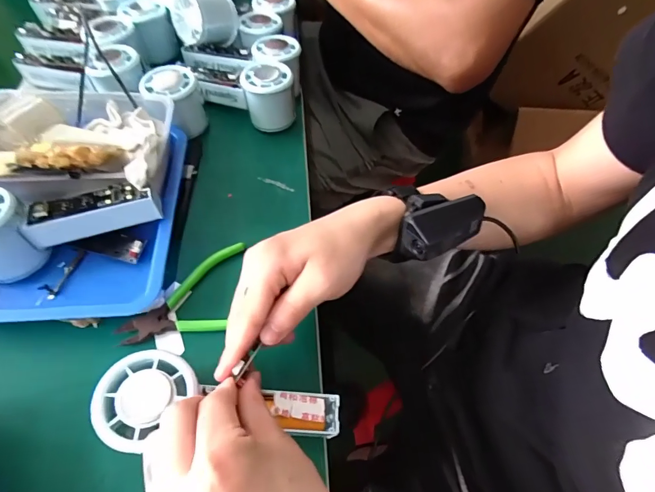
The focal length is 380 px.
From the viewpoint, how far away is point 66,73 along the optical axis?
42.1 cm

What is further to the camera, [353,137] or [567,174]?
[353,137]

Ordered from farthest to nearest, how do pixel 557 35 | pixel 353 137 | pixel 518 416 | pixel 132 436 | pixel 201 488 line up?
pixel 557 35
pixel 353 137
pixel 518 416
pixel 132 436
pixel 201 488

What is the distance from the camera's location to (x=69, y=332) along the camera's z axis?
0.979 feet

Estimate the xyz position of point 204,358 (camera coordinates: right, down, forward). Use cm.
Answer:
(-9.8, 9.0, 30.2)

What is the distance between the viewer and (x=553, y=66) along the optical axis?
3.422ft

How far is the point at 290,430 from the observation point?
25.4 cm

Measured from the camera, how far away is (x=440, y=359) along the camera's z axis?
36.0 centimetres

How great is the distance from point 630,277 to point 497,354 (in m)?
0.135

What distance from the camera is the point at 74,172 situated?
29.5 centimetres

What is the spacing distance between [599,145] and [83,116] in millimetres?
488

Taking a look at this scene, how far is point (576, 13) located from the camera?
0.941m

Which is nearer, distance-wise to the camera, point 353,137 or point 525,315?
point 525,315

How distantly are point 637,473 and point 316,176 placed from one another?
0.566 metres

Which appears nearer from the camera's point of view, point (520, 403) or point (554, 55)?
point (520, 403)

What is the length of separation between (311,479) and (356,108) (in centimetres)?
59.6

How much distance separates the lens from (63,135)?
341 millimetres

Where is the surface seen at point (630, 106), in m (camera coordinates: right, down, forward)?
(0.226, -0.104, 0.284)

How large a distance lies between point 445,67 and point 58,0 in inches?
20.19

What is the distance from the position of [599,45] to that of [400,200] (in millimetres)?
1103

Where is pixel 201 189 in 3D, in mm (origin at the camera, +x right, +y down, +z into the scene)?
(-133, -60, 400)

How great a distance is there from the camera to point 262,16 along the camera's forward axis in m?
0.492

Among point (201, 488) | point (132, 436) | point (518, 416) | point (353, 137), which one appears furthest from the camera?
point (353, 137)
